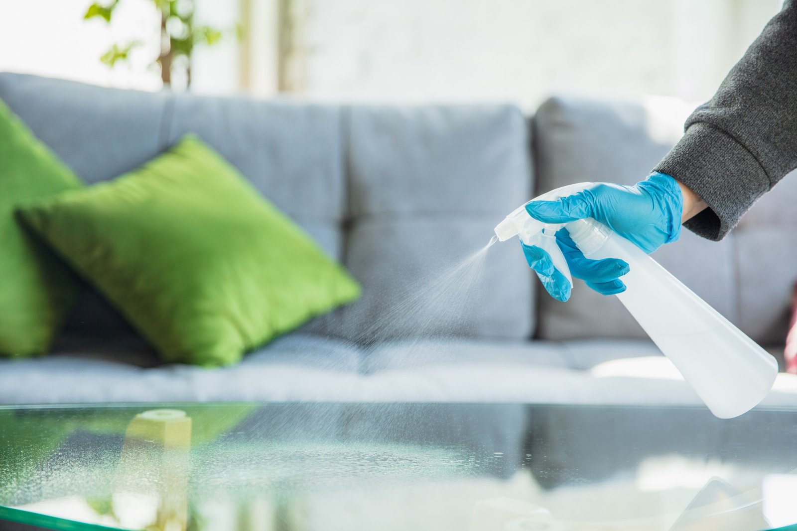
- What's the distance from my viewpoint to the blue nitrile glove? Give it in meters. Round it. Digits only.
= 1.0
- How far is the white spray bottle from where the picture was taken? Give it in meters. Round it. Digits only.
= 0.9
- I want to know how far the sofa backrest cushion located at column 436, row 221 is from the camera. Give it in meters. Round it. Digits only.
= 1.7
